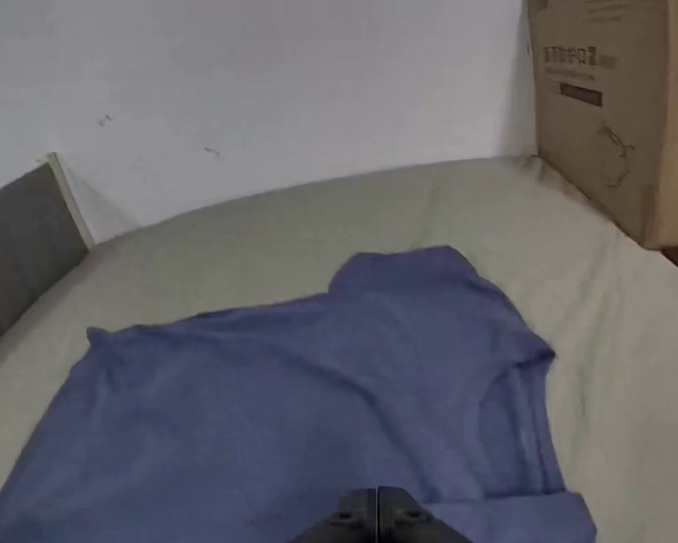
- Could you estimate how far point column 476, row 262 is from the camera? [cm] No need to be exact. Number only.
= 54
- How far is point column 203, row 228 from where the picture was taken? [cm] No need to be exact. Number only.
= 99
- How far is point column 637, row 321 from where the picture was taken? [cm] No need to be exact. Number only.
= 36
